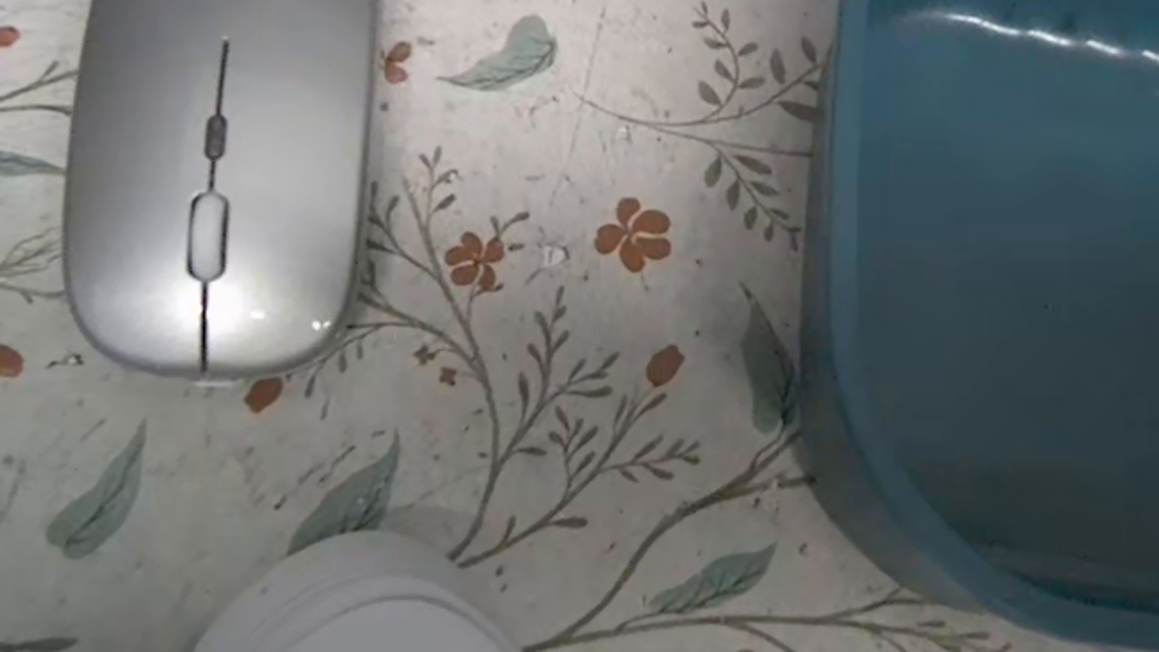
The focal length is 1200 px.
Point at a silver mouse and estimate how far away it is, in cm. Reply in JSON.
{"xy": [221, 84], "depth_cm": 23.7}
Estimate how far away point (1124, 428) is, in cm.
28.1
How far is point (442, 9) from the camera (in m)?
0.281
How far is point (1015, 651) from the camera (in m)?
0.260
